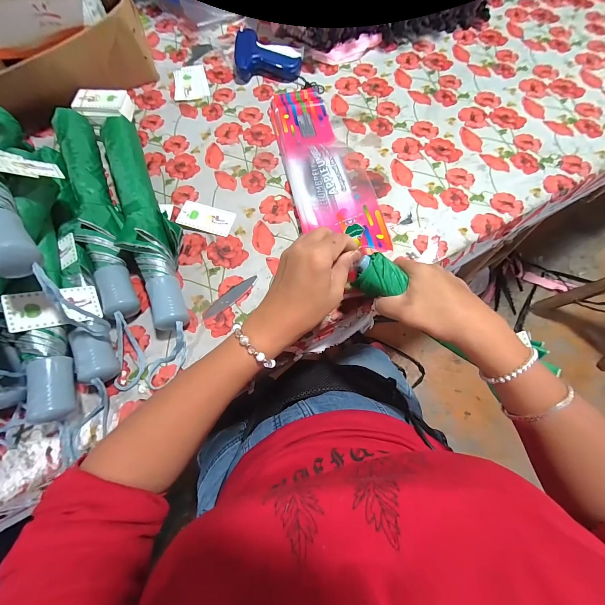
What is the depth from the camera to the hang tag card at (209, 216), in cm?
39.3
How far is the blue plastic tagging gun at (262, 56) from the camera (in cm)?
49.5
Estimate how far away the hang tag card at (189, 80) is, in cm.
49.7
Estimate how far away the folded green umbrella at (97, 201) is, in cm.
37.3
